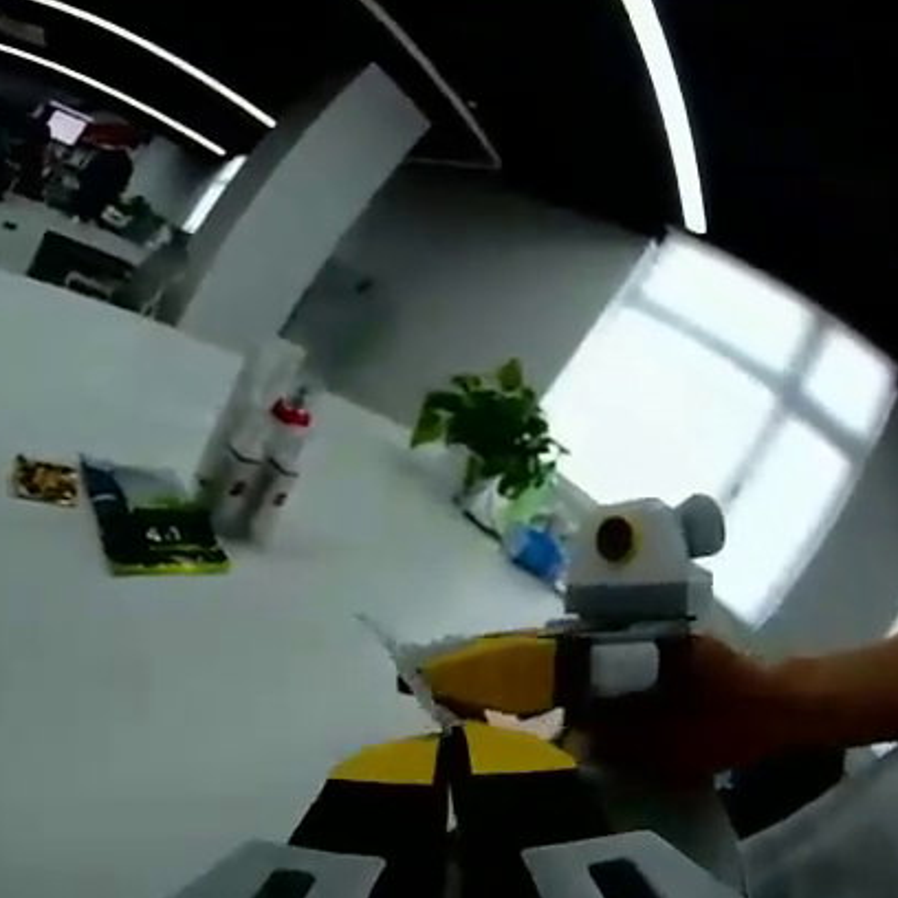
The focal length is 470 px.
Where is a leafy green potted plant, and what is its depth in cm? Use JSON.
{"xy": [487, 414], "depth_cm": 111.6}
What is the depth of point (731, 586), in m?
2.027
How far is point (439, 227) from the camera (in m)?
3.059
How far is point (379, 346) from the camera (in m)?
3.150
